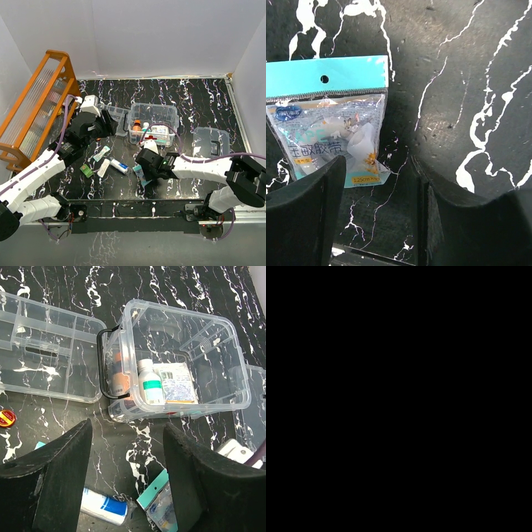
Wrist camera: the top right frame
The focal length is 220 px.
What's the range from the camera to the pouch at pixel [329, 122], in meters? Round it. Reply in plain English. The depth of the pouch at pixel [329, 122] is 0.14 meters.
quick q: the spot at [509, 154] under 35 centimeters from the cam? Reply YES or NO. YES
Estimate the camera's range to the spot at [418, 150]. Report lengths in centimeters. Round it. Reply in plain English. Relative to the camera, the spot at [418, 150] sits at a depth of 17 centimeters.
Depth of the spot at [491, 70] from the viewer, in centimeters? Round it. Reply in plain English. The estimated depth of the spot at [491, 70] from the camera is 15 centimeters.
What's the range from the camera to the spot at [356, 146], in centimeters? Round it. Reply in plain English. Relative to the camera, the spot at [356, 146] sits at a depth of 14 centimeters.
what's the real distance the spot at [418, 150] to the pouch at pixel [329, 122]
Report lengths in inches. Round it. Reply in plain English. Going straight from the spot at [418, 150] to the pouch at pixel [329, 122] covers 3 inches.
